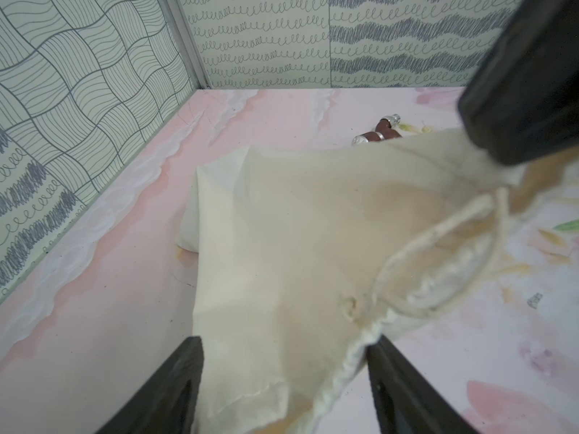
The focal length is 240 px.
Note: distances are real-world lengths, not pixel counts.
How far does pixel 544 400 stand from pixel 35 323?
49.3cm

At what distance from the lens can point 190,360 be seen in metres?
0.085

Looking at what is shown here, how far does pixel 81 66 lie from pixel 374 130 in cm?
47.4

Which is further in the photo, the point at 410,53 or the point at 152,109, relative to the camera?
the point at 152,109

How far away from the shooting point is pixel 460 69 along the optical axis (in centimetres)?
47.6

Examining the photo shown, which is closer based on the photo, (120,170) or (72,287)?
(72,287)

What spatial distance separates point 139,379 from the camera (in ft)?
0.760

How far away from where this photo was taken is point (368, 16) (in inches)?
17.69

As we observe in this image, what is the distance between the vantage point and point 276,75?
586 mm

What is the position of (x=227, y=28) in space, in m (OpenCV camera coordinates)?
(-0.138, -0.397, 0.533)

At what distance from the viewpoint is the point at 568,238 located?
248 mm

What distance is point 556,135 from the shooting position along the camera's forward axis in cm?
4.8

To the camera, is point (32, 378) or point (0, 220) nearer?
point (32, 378)

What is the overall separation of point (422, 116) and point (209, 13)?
19.28 inches

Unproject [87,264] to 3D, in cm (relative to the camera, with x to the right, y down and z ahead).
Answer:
(-27.0, 5.9, 32.1)

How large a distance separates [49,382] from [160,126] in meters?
0.461

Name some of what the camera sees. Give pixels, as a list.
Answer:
- bag [280, 244]

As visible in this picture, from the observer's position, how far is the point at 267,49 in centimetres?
54.6
